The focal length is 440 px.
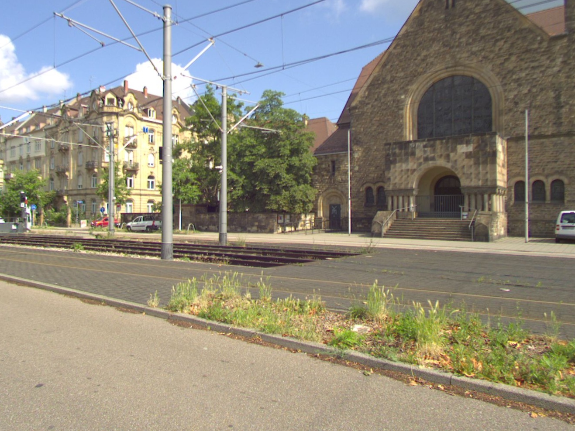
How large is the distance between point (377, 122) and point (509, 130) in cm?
971

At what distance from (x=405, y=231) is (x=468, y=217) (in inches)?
158

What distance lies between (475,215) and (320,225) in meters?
13.9

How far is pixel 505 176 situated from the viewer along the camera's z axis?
32.2 metres

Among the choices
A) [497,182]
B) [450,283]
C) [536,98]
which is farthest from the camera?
[536,98]

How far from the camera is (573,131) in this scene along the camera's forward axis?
30.8m

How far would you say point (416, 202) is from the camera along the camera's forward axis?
3345 cm

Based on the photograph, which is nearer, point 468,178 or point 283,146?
point 468,178

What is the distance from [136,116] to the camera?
6347cm

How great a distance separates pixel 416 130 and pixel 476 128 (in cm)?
438

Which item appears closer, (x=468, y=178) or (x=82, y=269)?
(x=82, y=269)

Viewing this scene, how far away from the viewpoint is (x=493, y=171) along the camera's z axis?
98.6 ft

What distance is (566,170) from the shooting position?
31.1 m

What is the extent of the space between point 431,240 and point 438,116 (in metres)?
11.7

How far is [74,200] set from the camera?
6431cm

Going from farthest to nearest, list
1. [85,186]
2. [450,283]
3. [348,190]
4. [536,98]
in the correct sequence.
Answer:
[85,186] > [348,190] > [536,98] > [450,283]

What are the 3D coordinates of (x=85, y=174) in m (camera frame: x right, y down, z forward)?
(-30.43, -5.94, 62.31)

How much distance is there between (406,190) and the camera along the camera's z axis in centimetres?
3310

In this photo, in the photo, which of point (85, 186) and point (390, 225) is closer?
point (390, 225)

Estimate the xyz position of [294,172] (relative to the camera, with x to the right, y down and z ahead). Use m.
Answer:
(0.52, -3.44, 36.02)

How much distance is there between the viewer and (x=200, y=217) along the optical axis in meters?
40.7

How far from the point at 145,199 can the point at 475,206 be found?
48430mm

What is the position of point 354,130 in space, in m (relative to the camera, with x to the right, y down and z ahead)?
(5.73, -7.27, 39.26)
